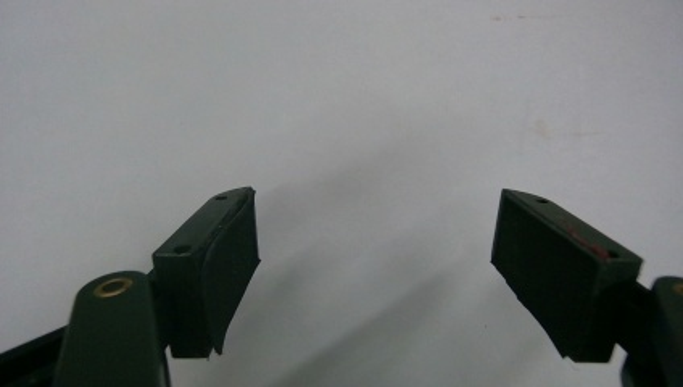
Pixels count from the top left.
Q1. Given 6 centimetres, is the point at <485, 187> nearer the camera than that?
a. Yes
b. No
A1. b

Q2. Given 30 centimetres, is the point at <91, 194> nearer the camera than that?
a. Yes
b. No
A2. a

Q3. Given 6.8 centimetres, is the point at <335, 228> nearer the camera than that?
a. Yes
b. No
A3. b

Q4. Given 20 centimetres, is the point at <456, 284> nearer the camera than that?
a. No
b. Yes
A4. b

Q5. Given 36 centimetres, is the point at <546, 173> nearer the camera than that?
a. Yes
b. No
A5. a

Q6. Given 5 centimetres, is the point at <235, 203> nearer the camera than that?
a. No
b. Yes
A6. a

